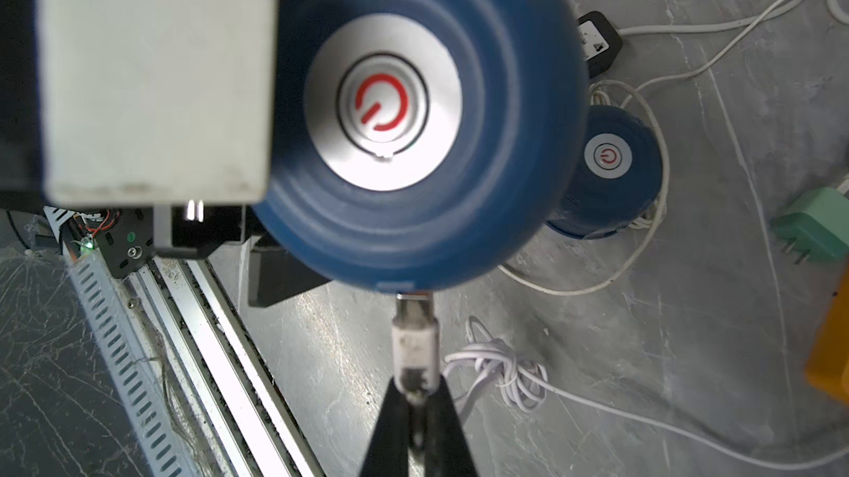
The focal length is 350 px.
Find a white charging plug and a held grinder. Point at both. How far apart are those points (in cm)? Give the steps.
White charging plug: at (413, 340), depth ≈ 8.0 cm
Held grinder: at (420, 95), depth ≈ 6.6 cm
Gap across the image ≈ 4.8 cm
Depth gap = 8.0 − 6.6 = 1.4 cm
Total distance = √(gap across the image² + depth gap²) = √(4.8² + 1.4²) = 5.0 cm
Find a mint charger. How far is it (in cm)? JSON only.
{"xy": [821, 224], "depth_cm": 28.2}
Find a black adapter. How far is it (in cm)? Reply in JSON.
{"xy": [595, 44], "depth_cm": 34.3}
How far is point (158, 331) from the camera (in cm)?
37.0
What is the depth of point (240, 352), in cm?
35.3
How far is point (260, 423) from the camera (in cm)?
33.5
